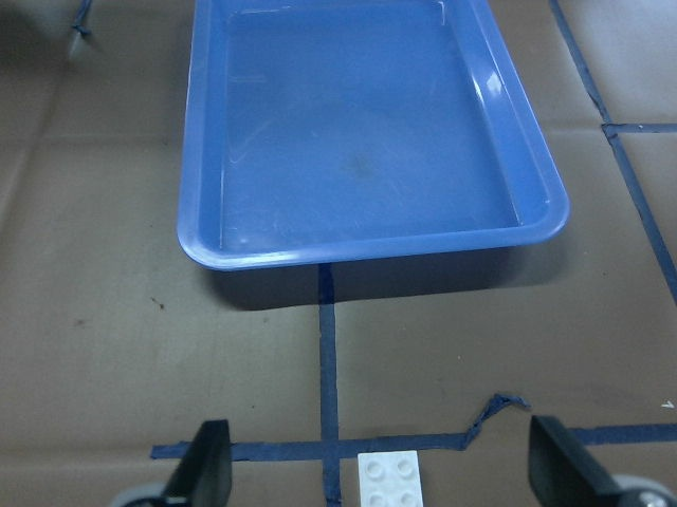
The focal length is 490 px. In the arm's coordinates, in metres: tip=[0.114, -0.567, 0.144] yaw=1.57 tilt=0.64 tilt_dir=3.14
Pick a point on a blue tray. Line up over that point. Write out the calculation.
Blue tray: at (358, 129)
Going straight down, the gripper lands at: (366, 477)
Gap right in the picture ≈ 0.005 m
Gap up in the picture ≈ 0.267 m
Picture right, in the arm's axes = (cos(yaw), sin(yaw)) = (cos(1.57), sin(1.57)) = (0.001, 1.000)
Picture up, in the arm's axes = (-sin(yaw), cos(yaw)) = (-1.000, 0.001)
Move = gap right × picture right + gap up × picture up = 0.005 × (0.001, 1.000) + 0.267 × (-1.000, 0.001) = (-0.267, 0.005) m
Target = tip + move = (0.114, -0.567) + (-0.267, 0.005) = (-0.153, -0.562) m
Length of the move = √((-0.267)² + 0.005²) = 0.267 m
Lined up before the move (within 0.02 m)? 0.267 ≥ 0.02, so no
